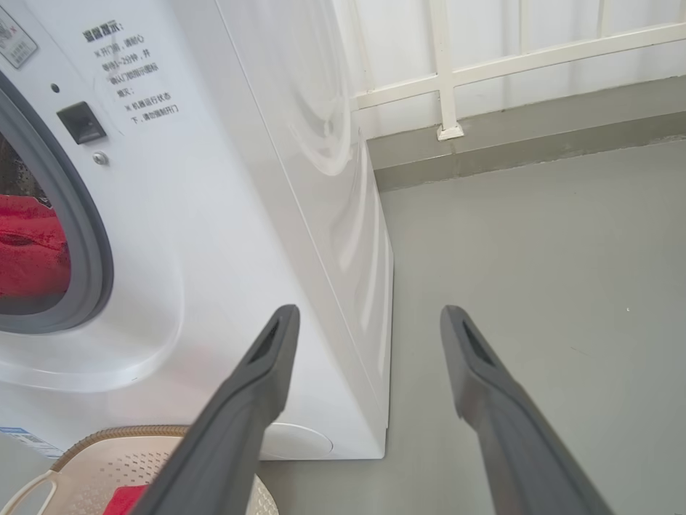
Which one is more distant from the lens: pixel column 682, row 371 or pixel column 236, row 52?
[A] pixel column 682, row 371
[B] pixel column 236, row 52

A

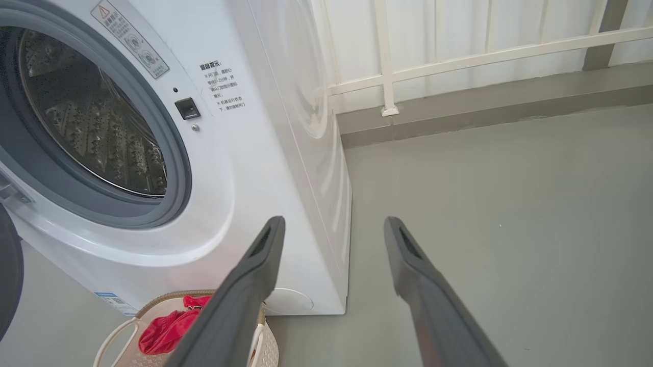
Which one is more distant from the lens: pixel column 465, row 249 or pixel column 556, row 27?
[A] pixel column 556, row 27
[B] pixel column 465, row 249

A

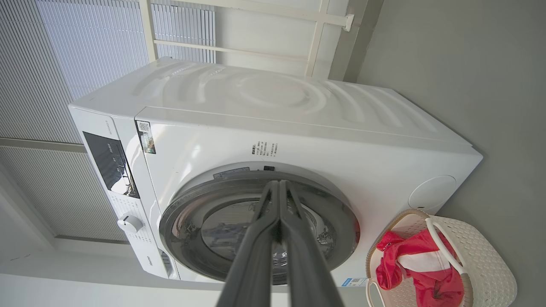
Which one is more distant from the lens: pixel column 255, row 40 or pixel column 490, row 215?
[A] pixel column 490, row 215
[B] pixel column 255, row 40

B

